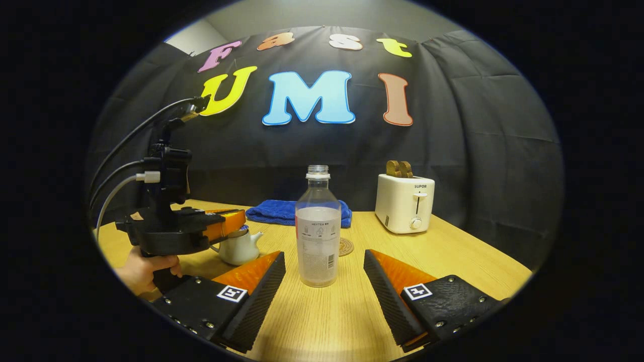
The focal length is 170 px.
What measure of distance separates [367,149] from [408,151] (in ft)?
0.609

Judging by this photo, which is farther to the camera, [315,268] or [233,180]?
[233,180]

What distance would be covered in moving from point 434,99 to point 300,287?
3.153 ft

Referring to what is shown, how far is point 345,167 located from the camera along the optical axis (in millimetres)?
604

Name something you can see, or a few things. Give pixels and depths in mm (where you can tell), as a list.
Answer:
- coaster (345,247): 324 mm
- teapot (237,247): 225 mm
- table (453,261)
- uncapped water bottle (318,231)

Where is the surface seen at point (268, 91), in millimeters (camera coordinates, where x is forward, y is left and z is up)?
(561, 241, 469)

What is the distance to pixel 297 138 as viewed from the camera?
23.21 inches

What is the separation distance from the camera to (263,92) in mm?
561

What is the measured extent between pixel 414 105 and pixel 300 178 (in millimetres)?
646

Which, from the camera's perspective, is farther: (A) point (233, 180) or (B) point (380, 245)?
(A) point (233, 180)

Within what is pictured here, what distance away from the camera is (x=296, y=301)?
0.160m

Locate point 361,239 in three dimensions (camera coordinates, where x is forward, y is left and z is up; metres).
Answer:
(0.372, -0.096, -0.153)

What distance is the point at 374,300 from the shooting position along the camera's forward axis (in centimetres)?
15.6

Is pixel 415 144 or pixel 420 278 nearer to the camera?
pixel 420 278

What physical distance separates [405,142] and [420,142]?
0.081 meters

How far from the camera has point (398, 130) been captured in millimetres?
586

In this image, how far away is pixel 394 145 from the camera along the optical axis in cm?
59.3

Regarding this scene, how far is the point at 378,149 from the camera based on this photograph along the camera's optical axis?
23.39 inches
